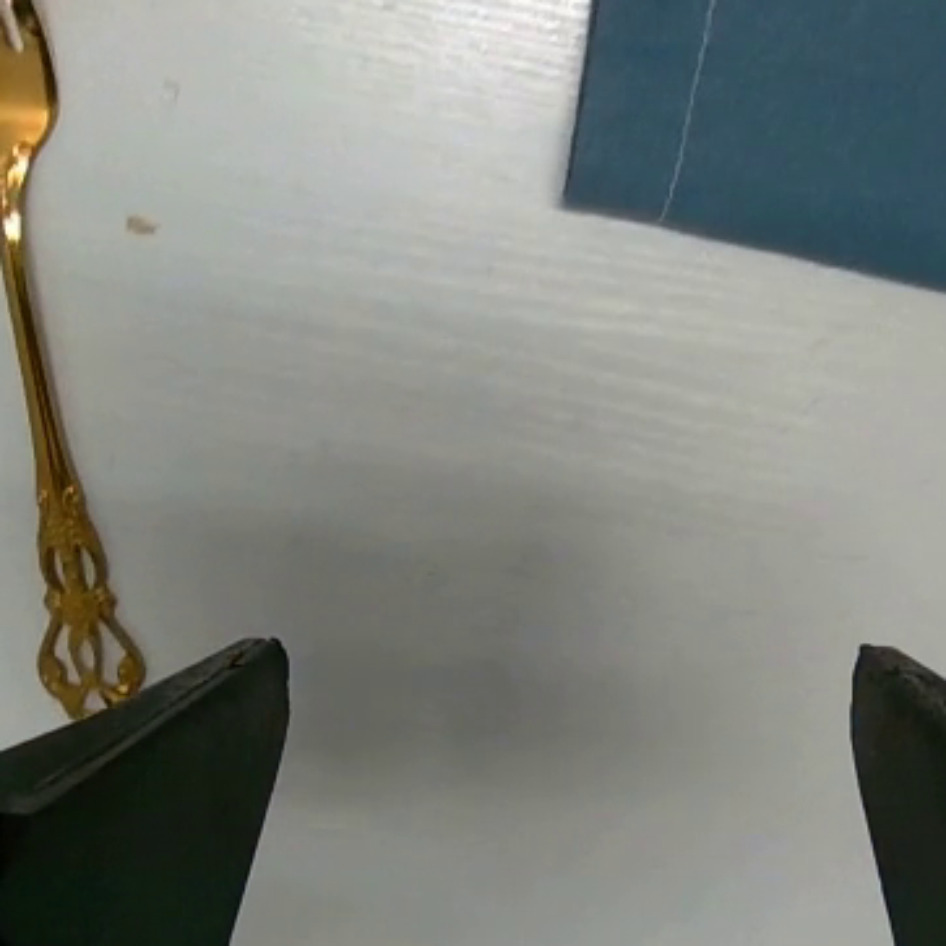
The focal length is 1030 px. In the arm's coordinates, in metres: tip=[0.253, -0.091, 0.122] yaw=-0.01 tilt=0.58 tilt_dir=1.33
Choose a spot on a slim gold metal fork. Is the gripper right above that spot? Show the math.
Slim gold metal fork: at (24, 308)
Going straight down, the gripper lands at: (518, 477)
Offset right in the image ~ -0.109 m
Offset up in the image ~ 0.044 m
Image right, in the arm's axes = (cos(yaw), sin(yaw)) = (cos(-0.01), sin(-0.01)) = (1.000, -0.010)
Image up, in the arm's axes = (-sin(yaw), cos(yaw)) = (0.010, 1.000)
Move = offset right * image right + offset up * image up = -0.109 * (1.000, -0.010) + 0.044 * (0.010, 1.000) = (-0.109, 0.045) m
Target = tip + move = (0.253, -0.091) + (-0.109, 0.045) = (0.144, -0.046) m
Length of the move = sqrt((-0.109)**2 + 0.045**2) = 0.118 m
Lined up (within 0.02 m)? 0.118 >= 0.02, so no
